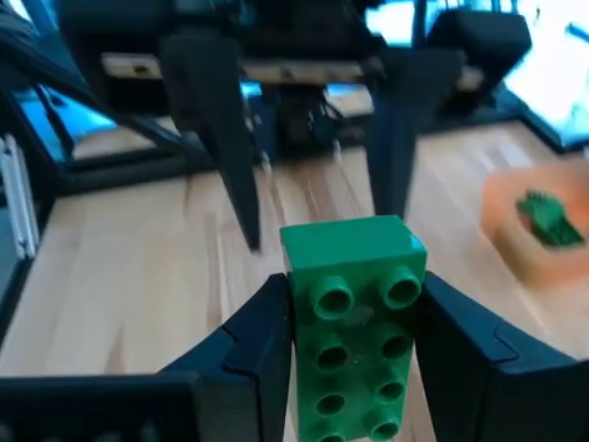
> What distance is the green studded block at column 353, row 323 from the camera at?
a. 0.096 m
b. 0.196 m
a
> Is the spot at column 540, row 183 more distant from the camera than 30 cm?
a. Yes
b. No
a
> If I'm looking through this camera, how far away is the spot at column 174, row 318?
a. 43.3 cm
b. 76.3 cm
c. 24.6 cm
a
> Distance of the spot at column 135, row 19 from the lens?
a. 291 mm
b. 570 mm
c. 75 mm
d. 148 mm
d
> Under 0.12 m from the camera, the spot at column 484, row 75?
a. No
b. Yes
a
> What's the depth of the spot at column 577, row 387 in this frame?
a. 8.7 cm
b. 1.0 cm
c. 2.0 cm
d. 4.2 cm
d
